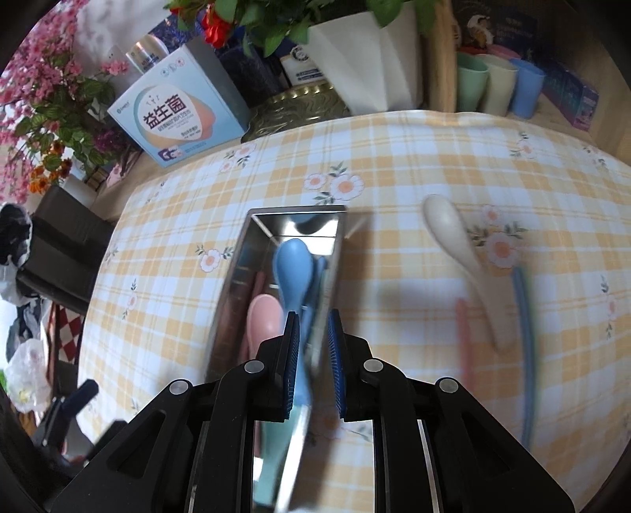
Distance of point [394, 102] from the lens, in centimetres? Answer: The camera is separated from point [394, 102] by 26.9cm.
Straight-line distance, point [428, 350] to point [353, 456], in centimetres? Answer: The vector from point [428, 350] to point [353, 456] has a length of 10.3cm.
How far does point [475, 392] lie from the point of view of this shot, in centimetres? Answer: Along the camera's viewing axis, point [475, 392] is 13.6cm out.
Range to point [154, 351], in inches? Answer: The range from the camera to point [154, 351] is 9.7in.
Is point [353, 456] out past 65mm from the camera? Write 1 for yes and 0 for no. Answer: 1
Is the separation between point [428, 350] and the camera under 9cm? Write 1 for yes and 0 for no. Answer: 0
